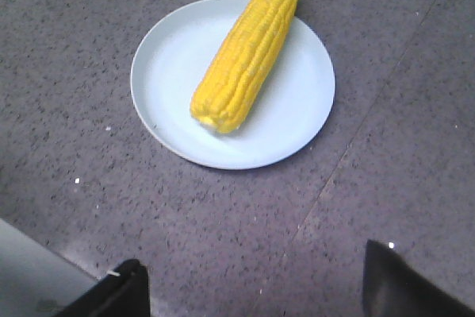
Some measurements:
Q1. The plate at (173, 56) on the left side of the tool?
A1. Yes

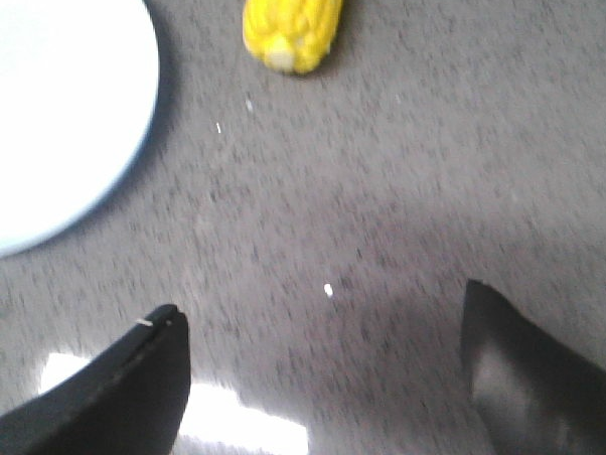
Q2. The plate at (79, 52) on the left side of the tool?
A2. Yes

